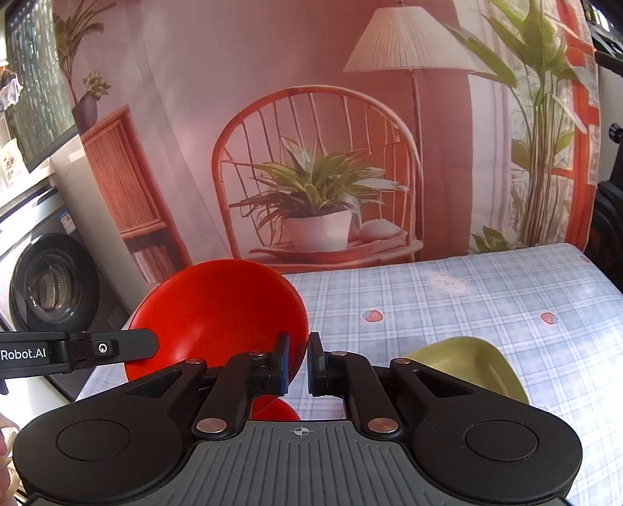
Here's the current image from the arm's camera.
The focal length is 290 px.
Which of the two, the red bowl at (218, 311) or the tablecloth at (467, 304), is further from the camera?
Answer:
The tablecloth.
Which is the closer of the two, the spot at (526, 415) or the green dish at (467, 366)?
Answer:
The spot at (526, 415).
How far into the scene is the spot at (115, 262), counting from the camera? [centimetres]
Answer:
129.3 centimeters.
